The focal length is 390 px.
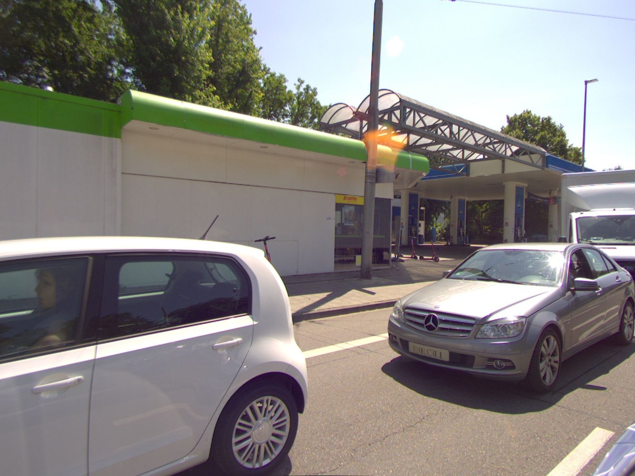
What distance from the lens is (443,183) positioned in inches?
1140

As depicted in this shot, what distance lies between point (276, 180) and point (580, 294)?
7942 mm

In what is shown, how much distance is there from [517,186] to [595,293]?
78.9 ft

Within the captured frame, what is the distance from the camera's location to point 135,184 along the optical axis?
8656 mm

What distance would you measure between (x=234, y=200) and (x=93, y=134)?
3.41 metres

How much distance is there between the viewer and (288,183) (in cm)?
1113

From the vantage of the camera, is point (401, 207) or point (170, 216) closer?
point (170, 216)

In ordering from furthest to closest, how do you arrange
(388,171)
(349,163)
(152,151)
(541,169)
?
(541,169)
(349,163)
(388,171)
(152,151)

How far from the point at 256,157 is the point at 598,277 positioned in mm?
7989

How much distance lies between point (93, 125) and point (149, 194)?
1.70 m

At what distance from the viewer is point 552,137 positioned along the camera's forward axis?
47.3m

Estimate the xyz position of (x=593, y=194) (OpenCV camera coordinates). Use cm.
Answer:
(727, -109, 1024)

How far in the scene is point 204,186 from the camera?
9.66m

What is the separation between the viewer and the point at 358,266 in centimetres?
1329

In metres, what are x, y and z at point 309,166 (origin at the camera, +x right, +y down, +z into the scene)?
(-0.24, -2.02, 11.55)

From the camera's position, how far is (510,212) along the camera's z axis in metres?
26.1

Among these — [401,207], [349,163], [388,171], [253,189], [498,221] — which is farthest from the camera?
[498,221]

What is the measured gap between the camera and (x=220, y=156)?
9857 millimetres

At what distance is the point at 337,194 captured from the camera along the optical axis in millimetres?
12330

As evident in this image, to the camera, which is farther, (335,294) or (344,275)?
(344,275)

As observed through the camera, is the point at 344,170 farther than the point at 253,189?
Yes

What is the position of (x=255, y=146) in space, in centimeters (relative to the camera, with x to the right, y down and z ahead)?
(-161, -227, 1021)

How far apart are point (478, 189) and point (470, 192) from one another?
2822mm
